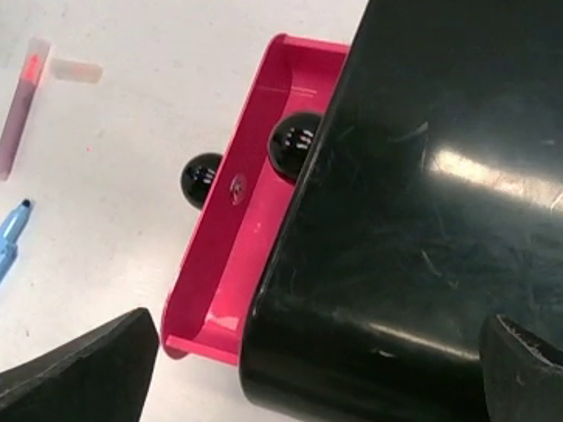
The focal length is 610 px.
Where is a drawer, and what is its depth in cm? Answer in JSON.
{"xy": [241, 228], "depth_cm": 31.3}
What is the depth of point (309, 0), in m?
0.46
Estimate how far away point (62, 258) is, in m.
0.42
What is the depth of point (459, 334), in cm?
17.6
